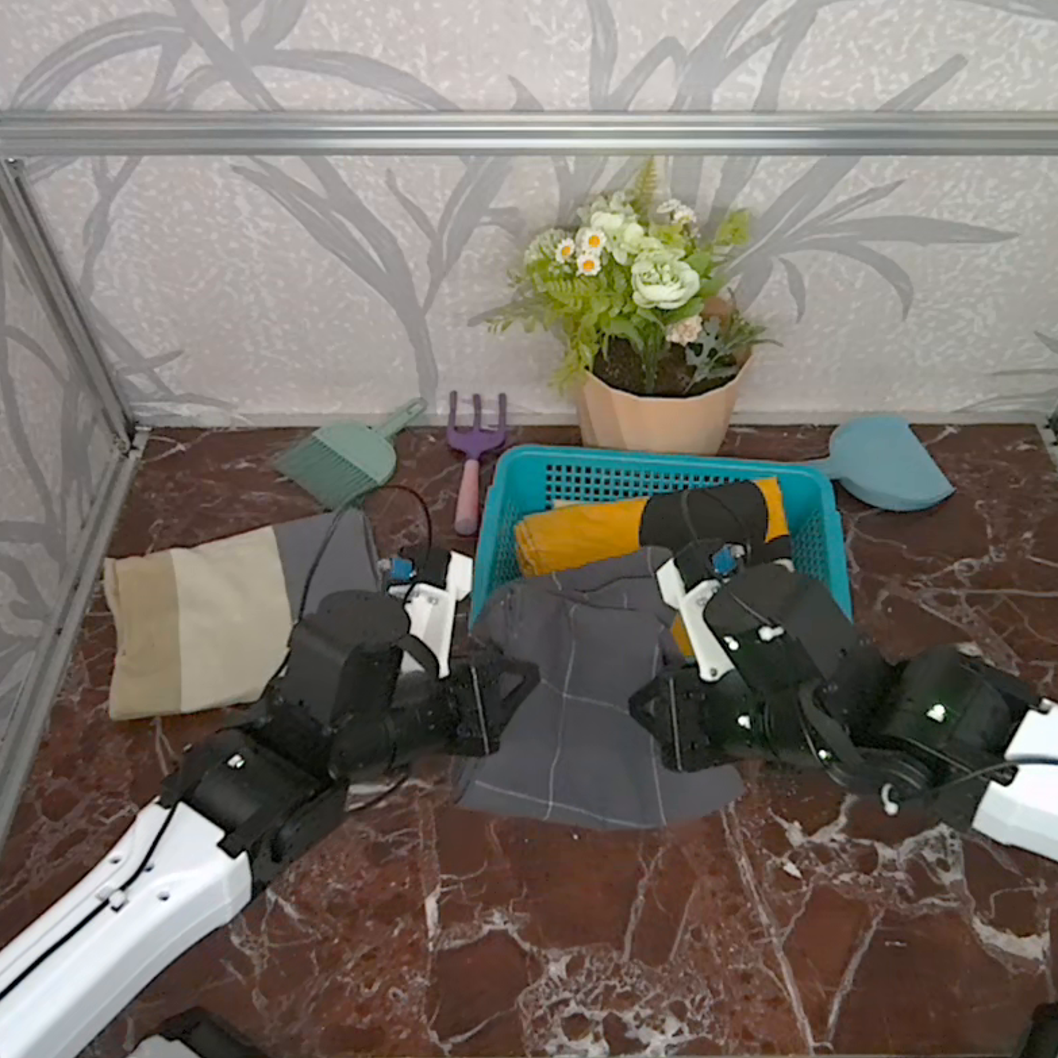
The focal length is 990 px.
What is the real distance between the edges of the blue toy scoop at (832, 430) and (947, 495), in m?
0.15
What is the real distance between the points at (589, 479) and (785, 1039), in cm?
55.5
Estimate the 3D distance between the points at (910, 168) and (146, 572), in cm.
90.1
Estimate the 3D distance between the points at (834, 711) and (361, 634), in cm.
27.0
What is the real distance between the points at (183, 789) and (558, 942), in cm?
42.2
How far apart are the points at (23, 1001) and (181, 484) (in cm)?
79.8
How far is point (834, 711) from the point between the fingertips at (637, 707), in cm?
22.5
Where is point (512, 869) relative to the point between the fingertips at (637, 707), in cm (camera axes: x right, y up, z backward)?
-9.8, -17.2, -13.9
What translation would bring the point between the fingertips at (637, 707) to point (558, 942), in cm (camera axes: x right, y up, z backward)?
-5.8, -21.9, -9.9
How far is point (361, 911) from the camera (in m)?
0.86
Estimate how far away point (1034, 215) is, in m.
1.07
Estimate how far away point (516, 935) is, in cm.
84.8
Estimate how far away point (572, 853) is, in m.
0.89
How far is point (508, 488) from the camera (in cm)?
105.1
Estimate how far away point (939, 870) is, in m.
0.88
